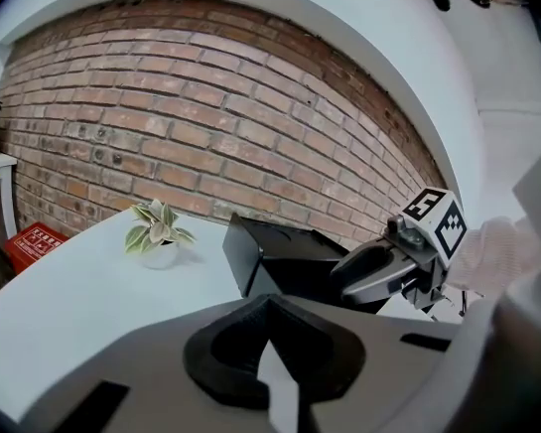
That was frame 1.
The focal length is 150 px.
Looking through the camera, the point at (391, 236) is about 18.7 cm away.
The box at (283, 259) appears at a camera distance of 20.0 cm.
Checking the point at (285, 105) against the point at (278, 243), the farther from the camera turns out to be the point at (285, 105).
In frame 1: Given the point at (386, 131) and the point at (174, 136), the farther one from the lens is the point at (386, 131).
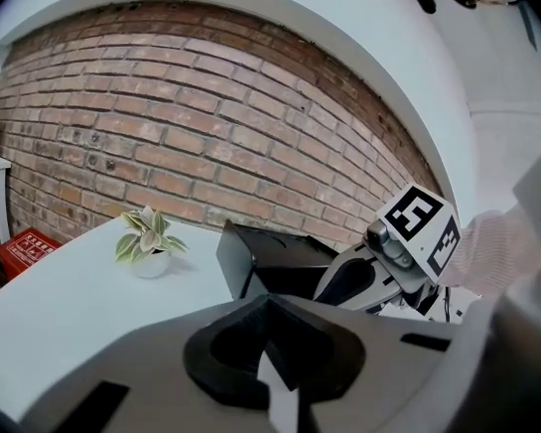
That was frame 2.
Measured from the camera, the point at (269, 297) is 10.1 cm away.
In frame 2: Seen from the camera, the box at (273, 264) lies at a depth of 19.8 cm.
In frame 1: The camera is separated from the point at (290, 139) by 40.6 cm.
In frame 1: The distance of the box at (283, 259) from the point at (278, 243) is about 5.3 cm.
